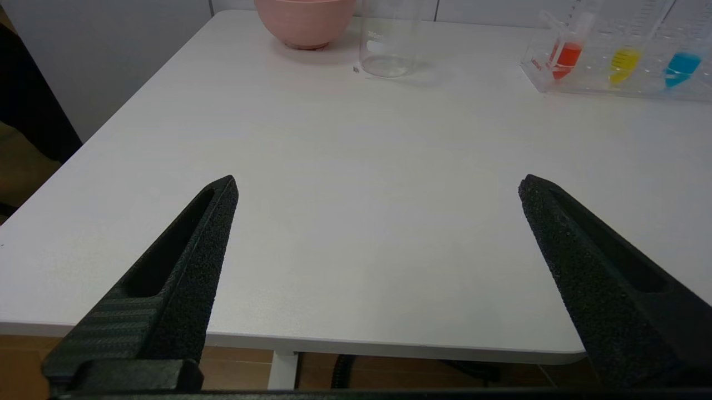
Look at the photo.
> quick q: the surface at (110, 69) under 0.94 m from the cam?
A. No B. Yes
B
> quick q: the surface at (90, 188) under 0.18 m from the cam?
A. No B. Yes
A
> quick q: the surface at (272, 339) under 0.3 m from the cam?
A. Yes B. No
A
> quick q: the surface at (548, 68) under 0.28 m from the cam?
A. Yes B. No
B
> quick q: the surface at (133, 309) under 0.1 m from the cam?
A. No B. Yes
B
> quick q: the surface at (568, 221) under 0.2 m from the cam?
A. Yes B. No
A
